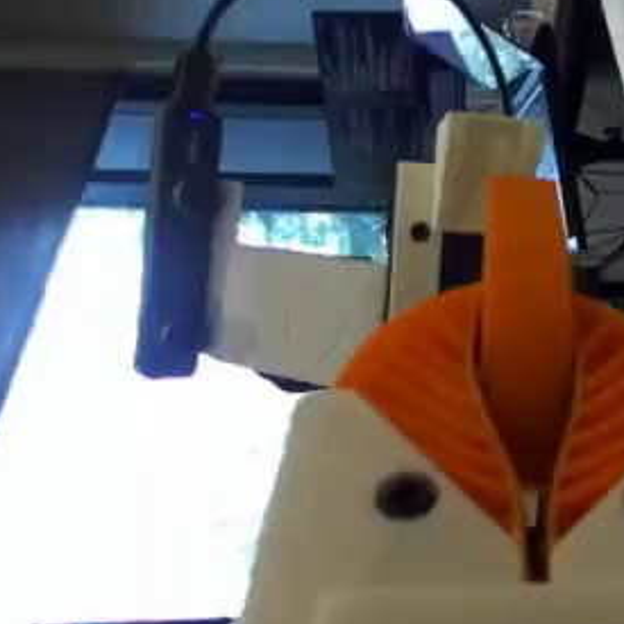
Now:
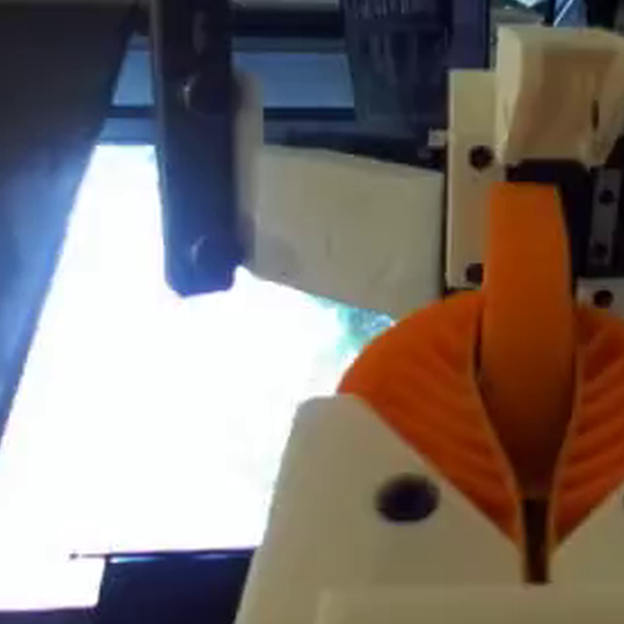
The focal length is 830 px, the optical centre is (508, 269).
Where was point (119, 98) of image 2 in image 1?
[102, 163]
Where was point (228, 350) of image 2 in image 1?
[200, 415]
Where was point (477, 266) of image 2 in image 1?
hidden
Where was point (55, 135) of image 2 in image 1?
[34, 200]
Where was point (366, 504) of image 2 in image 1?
on the gripper
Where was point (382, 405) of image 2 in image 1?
on the gripper
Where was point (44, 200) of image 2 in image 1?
[20, 265]
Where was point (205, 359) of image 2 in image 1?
[177, 424]
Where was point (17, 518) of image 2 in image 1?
out of view
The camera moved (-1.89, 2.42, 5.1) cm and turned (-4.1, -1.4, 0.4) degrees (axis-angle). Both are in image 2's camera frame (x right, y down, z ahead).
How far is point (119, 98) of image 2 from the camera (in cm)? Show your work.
In image 1: (102, 163)
Lens distortion: small
Without the rotation = (102, 163) rotated by (4.1, 1.4, -0.4) degrees = (121, 106)
Disparity in y = 106 - 98 = 8 px, too small to triangulate
Estimated depth ~ 391.5 cm
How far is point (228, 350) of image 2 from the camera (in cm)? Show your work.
In image 1: (200, 415)
Lens distortion: small
Without the rotation = (200, 415) rotated by (4.1, 1.4, -0.4) degrees = (227, 355)
Disparity in y = 355 - 350 = 5 px, too small to triangulate
Estimated depth ~ 316.2 cm
